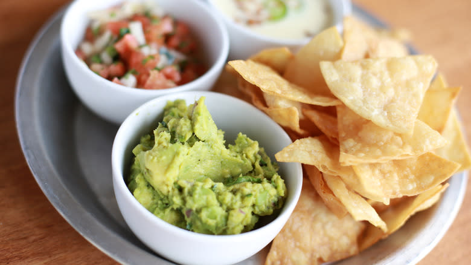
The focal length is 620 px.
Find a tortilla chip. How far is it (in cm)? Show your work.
Pixel: (383, 88)
Edge pixels: (326, 80), (424, 92)
Size in pixels = √((424 − 326)² + (92 − 80)²) = 99 px
Actual size ≈ 5.3 cm
Distance = focal length × actual size / size in pixels = 620 × 5.3 / 99 = 33.2 cm
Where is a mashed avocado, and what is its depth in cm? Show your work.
Pixel: (203, 175)
Edge pixels: (138, 144), (279, 207)
Size in pixels = √((279 − 138)² + (207 − 144)²) = 154 px
Actual size ≈ 7.5 cm
Distance = focal length × actual size / size in pixels = 620 × 7.5 / 154 = 30.2 cm
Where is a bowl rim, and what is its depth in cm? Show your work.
Pixel: (180, 230)
Edge pixels: (113, 150), (296, 203)
Size in pixels = √((296 − 113)² + (203 − 150)²) = 191 px
Actual size ≈ 9.1 cm
Distance = focal length × actual size / size in pixels = 620 × 9.1 / 191 = 29.5 cm
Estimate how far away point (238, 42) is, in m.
0.400
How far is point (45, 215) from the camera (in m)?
0.329
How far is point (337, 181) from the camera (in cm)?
32.2
